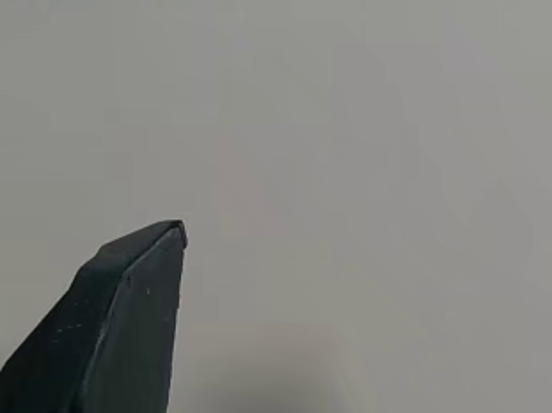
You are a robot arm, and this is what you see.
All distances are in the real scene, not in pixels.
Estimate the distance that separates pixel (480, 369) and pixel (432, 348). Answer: 0.016 metres.
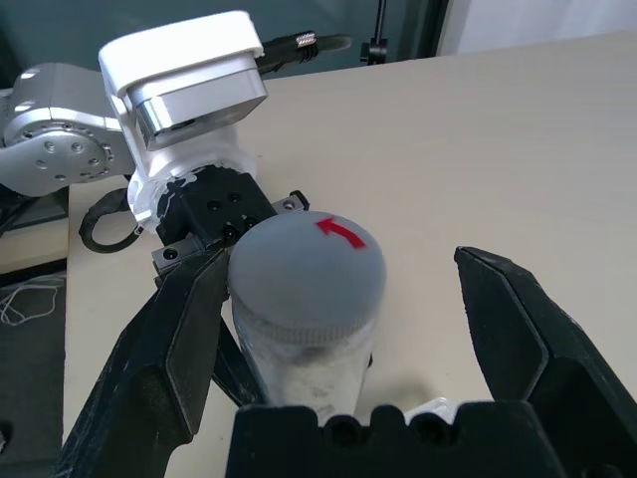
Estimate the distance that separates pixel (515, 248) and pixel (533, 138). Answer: 0.264 metres.
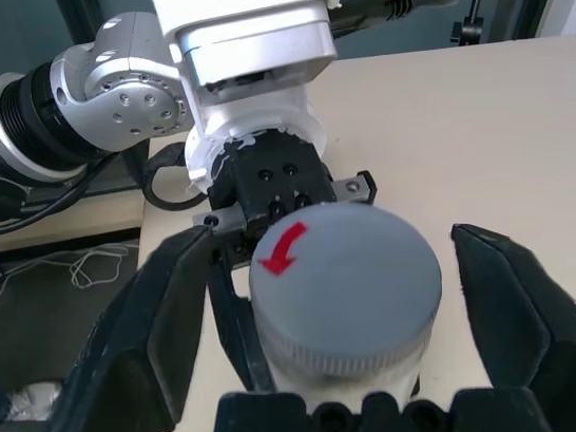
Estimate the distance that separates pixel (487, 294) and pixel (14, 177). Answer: 0.327 metres.
